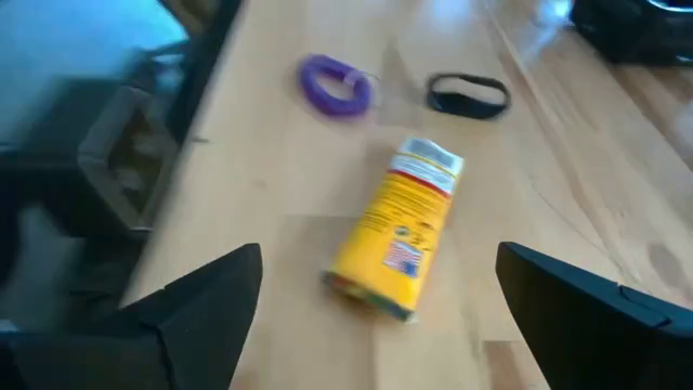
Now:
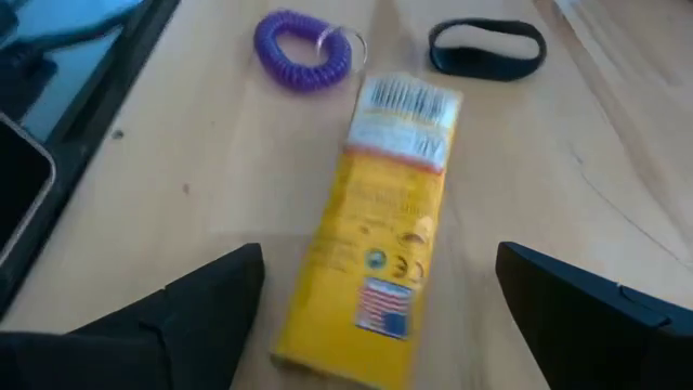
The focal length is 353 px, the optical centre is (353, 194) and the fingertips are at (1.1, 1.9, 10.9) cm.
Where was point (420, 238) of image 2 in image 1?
[432, 227]
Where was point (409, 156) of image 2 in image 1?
[430, 183]
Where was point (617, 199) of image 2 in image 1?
[558, 207]
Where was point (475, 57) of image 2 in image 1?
[461, 101]
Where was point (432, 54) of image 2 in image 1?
[430, 97]
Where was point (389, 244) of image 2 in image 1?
[412, 225]
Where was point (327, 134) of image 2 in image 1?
[355, 150]
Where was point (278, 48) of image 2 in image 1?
[319, 84]
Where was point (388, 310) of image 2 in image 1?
[406, 260]
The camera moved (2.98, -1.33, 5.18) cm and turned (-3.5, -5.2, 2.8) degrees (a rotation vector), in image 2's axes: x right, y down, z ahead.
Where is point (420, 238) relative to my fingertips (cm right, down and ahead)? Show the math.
Same point in image 1: (432, 227)
Lens distortion: small
Corrected for the turn = (432, 227) rotated by (3.5, 5.2, -2.8) degrees = (467, 201)
Shift in x = 467 − 420 = 47 px
Pixels from centre = 467 − 353 = 114 px
Depth = (focal length × move right − pixels from centre × move ahead) / shift = (353 × 2.98 − 114 × 5.18) / 47 = (1051.94 − 590.52) / 47 = 461.42 / 47 = 9.8 cm
Right of the camera = (x − centre x) × depth / focal length = (420 − 353) × 9.8 / 353 = 1.9 cm
Down from the camera = (y − centre y) × depth / focal length = (238 − 194) × 9.8 / 353 = 1.2 cm
Offset = (right, down, depth) − fingertips = (1.9, 1.2, 9.8) − (1.1, 1.9, 10.9) = (0.8, -0.7, -1.1) cm
Is that point where the fingertips would close? yes
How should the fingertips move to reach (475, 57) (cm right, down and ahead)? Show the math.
Same point in image 1: (461, 101)
Lens distortion: small
Corrected for the turn = (461, 101) rotated by (3.5, 5.2, -2.8) degrees = (494, 68)
Shift in x = 494 − 475 = 19 px
Pixels from centre = 494 − 353 = 141 px
Depth = (focal length × move right − pixels from centre × move ahead) / shift = (353 × 2.98 − 141 × 5.18) / 19 = (1051.94 − 730.38) / 19 = 321.56 / 19 = 16.9 cm
Right of the camera = (x − centre x) × depth / focal length = (475 − 353) × 16.9 / 353 = 5.8 cm
Down from the camera = (y − centre y) × depth / focal length = (57 − 194) × 16.9 / 353 = -6.6 cm
Offset = (right, down, depth) − fingertips = (5.8, -6.6, 16.9) − (1.1, 1.9, 10.9) = (4.7, -8.5, 6.0) cm
Is that point where the fingertips would close? no
